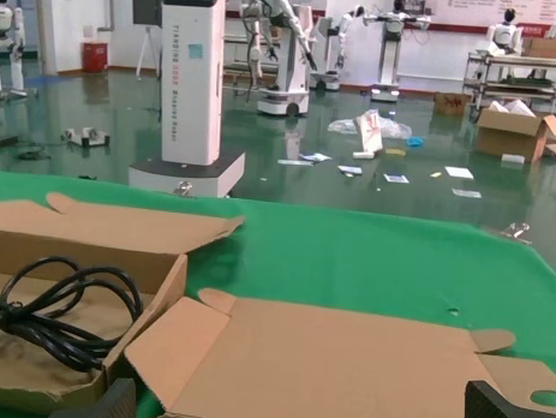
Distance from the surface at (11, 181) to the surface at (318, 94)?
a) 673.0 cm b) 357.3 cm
a) 673.0 cm
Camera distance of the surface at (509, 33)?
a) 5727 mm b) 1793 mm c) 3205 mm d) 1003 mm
a) 5727 mm
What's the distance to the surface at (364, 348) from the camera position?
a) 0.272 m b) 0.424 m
b) 0.424 m
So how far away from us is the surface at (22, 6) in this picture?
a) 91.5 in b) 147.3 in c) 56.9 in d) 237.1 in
d) 237.1 in
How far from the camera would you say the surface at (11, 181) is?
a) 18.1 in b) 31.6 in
b) 31.6 in
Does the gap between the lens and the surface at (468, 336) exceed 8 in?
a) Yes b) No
a) Yes
